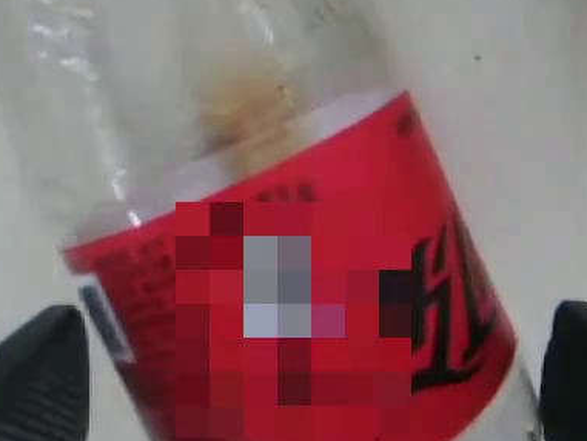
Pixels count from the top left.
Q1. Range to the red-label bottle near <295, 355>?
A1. roughly 10.2 centimeters

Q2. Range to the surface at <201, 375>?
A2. roughly 10.4 centimeters

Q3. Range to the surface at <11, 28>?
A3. roughly 15.9 centimeters

